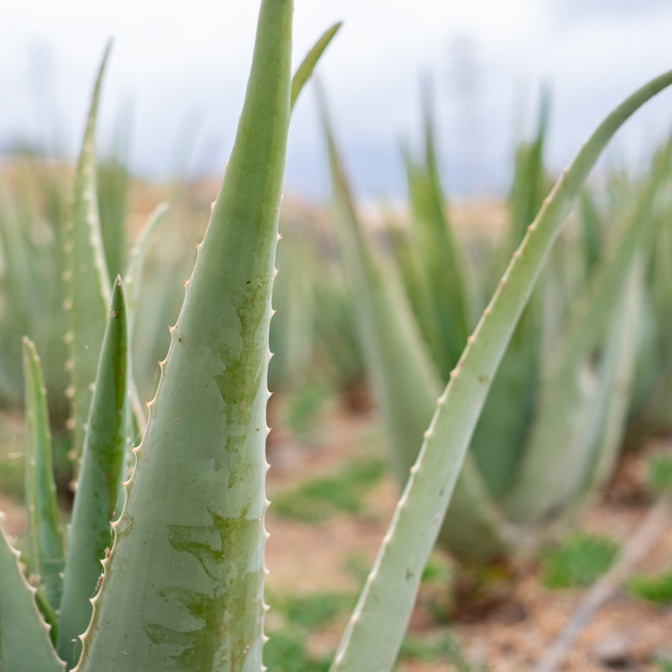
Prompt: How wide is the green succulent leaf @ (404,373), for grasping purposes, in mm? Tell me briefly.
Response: That'd be about 65 mm.

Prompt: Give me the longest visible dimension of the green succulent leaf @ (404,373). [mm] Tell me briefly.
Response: close to 500 mm

